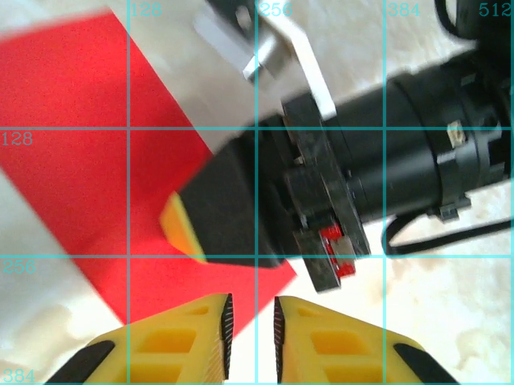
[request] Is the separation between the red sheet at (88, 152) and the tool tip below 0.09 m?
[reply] No.
